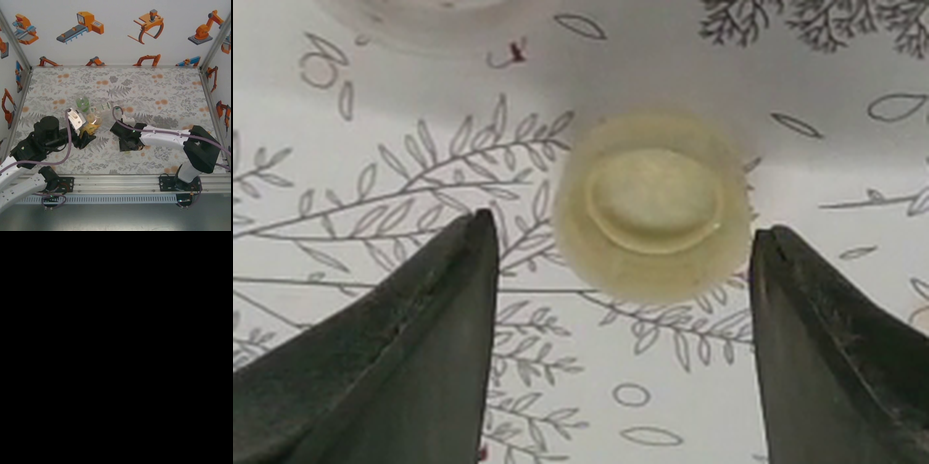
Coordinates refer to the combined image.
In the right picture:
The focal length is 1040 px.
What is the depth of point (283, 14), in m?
0.158
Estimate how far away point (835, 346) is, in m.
0.095
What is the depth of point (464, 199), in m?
0.173
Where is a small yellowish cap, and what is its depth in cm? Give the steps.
Location: (653, 193)
Edges: (556, 207), (748, 207)
Apparent size = 748 − 556 = 192 px
Physical size ≈ 3.0 cm
Depth = focal length × physical size ÷ apparent size = 1040 × 3.0 ÷ 192 = 16.2 cm
